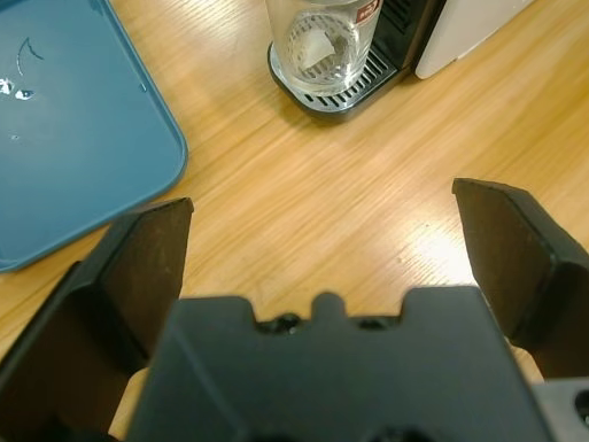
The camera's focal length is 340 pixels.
What depth would a depth sensor at the camera report for the surface at (513, 46)? -> about 0.284 m
quick check: the surface at (503, 230) or the surface at (419, 181) closer to cam? -> the surface at (503, 230)
Can you tell if the surface at (442, 169) is more than 0.11 m away from the camera? -> yes
How far from the camera would you say the surface at (289, 307) is? -> about 0.239 m
Does the surface at (369, 247) sit beyond the 0.48 m mark from the camera? -> no
Is the surface at (556, 79) more distant from the camera than 0.2 m? -> yes
